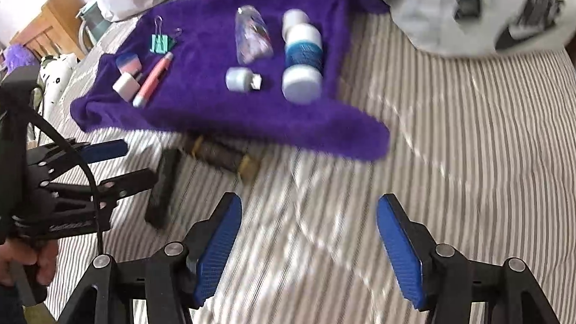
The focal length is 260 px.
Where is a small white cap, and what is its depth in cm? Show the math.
Position in the image: (303, 83)
Endpoints: (282, 83), (321, 85)
Size in pixels = √((321 - 282)² + (85 - 83)²) = 39 px
Physical size ≈ 3.3 cm
Depth = focal length · physical size / size in pixels = 260 · 3.3 / 39 = 22.0 cm
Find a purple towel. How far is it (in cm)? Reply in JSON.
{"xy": [191, 99], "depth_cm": 26.9}
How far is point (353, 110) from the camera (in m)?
0.194
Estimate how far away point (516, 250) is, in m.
0.149
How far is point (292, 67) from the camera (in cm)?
22.3
